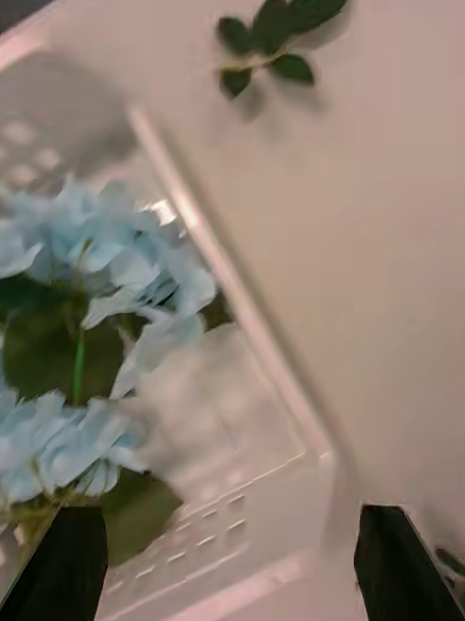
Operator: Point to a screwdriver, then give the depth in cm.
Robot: I can't spot any screwdriver.
Operator: Length of the straight line joining the surface at (453, 64) and the hydrangeas at (88, 260)? I need it in cm. Round it. Reply in plain English.
Robot: Between the surface at (453, 64) and the hydrangeas at (88, 260), the distance is 34 cm.
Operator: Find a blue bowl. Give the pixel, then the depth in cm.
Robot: I don't see a blue bowl.
